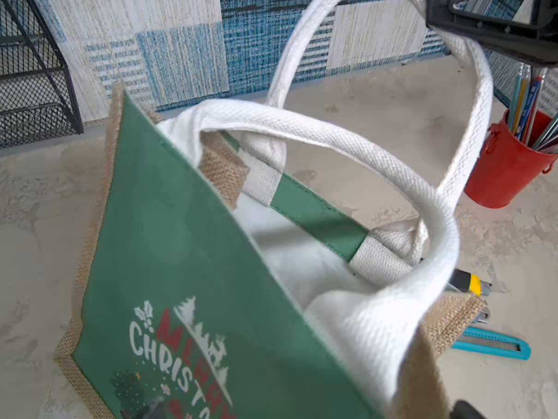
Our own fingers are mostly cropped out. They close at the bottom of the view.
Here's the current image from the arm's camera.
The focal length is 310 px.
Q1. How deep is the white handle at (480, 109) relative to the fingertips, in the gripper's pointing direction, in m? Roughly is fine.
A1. 0.14 m.

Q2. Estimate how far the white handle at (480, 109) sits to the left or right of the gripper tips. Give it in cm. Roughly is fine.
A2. Looks like 10 cm to the right.

